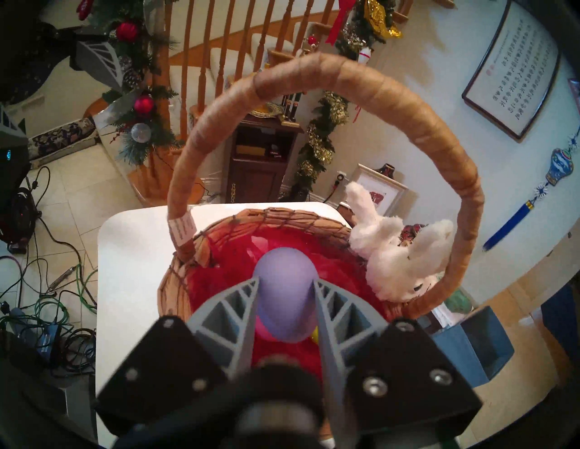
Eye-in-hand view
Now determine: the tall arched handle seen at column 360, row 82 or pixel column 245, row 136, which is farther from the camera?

Pixel column 245, row 136

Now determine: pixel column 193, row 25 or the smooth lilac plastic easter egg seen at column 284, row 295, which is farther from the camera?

Pixel column 193, row 25

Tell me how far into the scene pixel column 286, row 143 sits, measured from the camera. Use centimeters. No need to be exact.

About 111 cm

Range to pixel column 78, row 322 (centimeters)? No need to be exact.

About 77 cm

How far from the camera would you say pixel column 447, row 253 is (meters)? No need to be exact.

About 0.13 m

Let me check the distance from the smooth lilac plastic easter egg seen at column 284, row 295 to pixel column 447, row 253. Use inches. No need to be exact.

About 4 in

